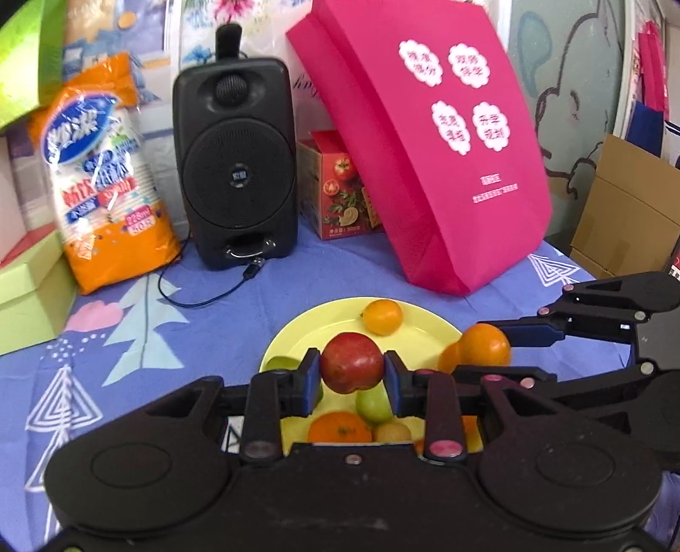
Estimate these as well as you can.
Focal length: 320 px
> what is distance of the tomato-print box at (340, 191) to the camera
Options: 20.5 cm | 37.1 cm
37.1 cm
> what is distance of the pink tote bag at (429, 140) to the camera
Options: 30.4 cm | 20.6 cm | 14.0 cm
30.4 cm
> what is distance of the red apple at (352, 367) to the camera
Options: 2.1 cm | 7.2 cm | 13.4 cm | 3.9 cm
13.4 cm
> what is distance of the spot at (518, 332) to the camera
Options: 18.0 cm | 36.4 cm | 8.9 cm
18.0 cm
